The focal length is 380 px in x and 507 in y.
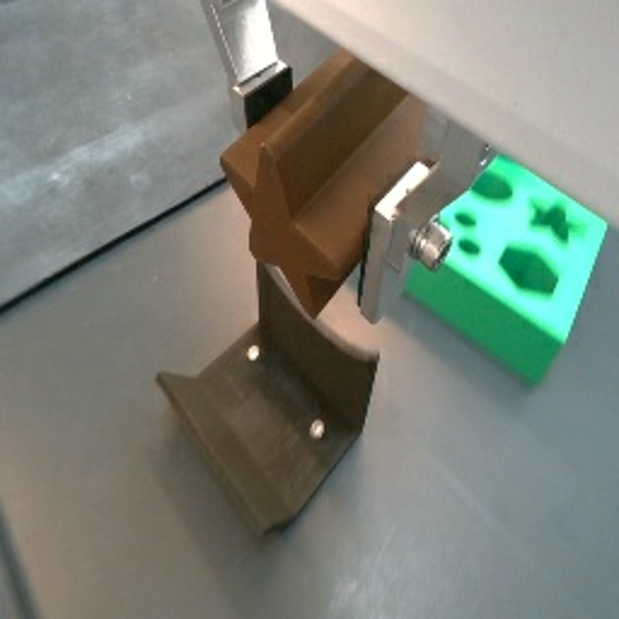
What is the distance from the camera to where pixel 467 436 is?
301 mm

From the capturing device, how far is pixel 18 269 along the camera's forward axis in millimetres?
353

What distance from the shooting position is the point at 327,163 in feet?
0.426

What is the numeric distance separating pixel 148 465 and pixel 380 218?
0.804 feet

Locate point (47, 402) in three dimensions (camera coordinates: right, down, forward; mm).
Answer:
(-207, 57, 303)

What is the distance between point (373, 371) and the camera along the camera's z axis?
25.3 centimetres

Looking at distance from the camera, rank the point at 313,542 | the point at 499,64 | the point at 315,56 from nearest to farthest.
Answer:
1. the point at 499,64
2. the point at 313,542
3. the point at 315,56

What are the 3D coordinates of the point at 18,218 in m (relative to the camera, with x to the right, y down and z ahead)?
(-0.271, -0.065, 0.356)

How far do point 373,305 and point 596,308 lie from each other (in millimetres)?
375

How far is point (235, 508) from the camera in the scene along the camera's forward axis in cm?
26.5

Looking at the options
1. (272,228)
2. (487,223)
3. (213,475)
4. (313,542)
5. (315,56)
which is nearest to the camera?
(272,228)

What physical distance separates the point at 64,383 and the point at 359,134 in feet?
0.977

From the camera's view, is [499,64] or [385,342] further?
[385,342]

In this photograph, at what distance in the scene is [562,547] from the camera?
25.8cm

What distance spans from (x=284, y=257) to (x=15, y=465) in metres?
0.263

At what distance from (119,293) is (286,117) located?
0.945ft

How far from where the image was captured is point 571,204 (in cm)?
39.0

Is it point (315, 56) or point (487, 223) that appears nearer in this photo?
point (487, 223)

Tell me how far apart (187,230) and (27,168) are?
0.155 metres

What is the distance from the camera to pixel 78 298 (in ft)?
1.190

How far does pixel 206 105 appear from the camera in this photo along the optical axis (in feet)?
1.517

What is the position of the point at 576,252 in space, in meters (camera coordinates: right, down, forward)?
(0.255, -0.039, 0.347)

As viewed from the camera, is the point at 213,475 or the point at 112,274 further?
the point at 112,274
